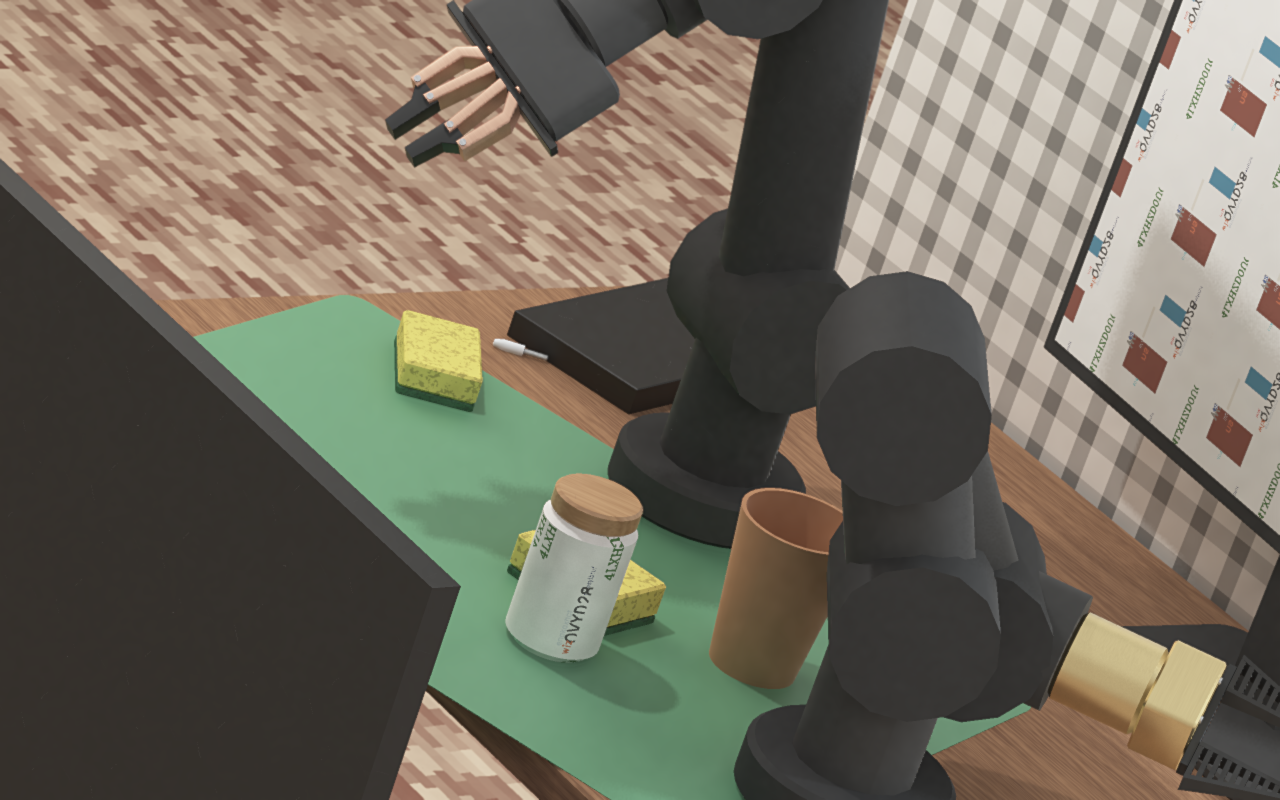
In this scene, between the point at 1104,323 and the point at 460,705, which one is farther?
the point at 1104,323

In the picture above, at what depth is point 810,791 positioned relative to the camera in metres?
3.602

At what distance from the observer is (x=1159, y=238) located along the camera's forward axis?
4031 millimetres

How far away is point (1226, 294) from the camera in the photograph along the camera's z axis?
13.043 feet

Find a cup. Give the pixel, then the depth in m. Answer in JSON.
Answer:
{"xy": [774, 587], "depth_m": 3.750}

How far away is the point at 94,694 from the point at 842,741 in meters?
0.498

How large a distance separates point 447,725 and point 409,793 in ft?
0.506

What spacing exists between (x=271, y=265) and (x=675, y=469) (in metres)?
2.366

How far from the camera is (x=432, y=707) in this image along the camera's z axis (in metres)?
5.489

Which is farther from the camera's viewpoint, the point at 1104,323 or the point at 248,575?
the point at 1104,323

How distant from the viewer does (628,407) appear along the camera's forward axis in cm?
410.9

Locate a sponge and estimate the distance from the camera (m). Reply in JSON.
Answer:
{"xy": [438, 361], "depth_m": 4.025}

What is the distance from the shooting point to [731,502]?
394.6cm

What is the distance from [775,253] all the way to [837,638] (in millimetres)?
413

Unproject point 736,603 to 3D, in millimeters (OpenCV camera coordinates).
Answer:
(63, 132, 3770)

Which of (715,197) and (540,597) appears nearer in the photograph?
(540,597)

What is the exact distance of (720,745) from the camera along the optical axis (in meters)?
3.698

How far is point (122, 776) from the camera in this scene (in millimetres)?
3374

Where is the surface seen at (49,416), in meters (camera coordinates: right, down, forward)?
(-0.347, 0.010, 3.417)
